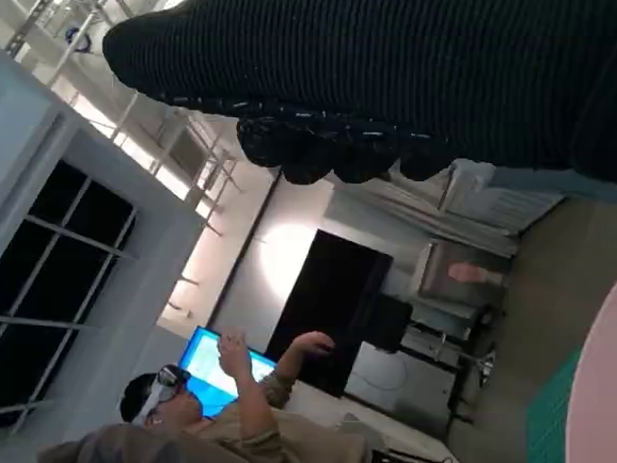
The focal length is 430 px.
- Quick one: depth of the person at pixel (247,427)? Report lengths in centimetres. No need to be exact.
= 92
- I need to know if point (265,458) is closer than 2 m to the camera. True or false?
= true
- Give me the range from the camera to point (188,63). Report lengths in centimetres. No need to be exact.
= 8
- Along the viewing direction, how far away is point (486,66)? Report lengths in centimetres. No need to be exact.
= 6
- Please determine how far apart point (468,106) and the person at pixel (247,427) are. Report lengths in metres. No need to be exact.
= 0.97
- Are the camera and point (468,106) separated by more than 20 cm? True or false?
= false
